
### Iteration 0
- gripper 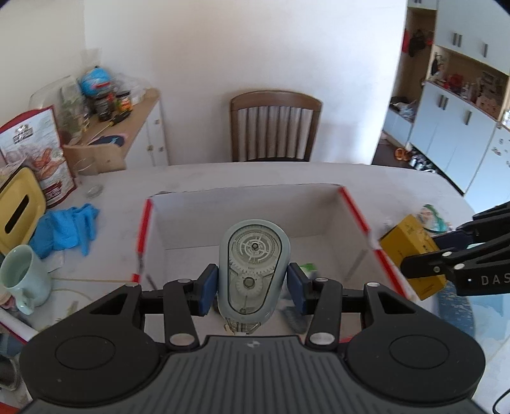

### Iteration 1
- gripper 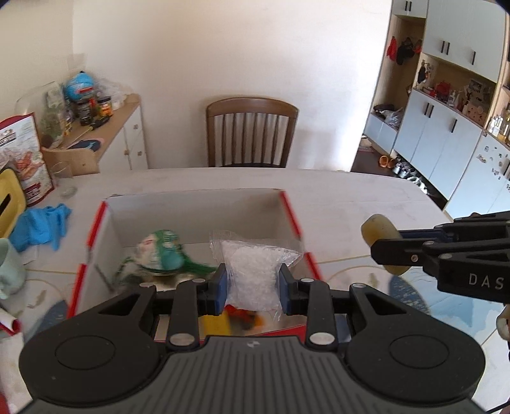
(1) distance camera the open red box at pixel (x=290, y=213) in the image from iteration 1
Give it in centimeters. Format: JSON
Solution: {"answer_cm": 32.7}
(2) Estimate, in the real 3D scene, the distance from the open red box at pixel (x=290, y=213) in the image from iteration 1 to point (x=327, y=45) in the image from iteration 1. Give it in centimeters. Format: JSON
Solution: {"answer_cm": 107.8}
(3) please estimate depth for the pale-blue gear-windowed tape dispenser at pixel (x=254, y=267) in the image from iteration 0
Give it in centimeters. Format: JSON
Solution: {"answer_cm": 14.8}
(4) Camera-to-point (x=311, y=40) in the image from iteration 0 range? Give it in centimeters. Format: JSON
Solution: {"answer_cm": 87.8}
